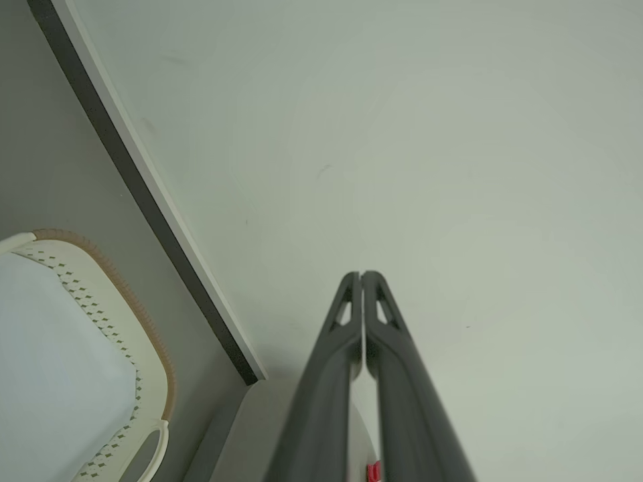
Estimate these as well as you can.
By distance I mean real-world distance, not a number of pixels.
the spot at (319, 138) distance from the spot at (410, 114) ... 15.0 cm
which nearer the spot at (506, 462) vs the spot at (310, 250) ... the spot at (310, 250)
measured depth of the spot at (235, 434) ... 64.7 cm
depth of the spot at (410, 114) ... 50.5 cm
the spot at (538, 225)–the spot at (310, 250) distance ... 42.7 cm
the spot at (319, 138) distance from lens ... 55.0 cm
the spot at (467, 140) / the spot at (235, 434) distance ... 69.3 cm
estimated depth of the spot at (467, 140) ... 50.7 cm
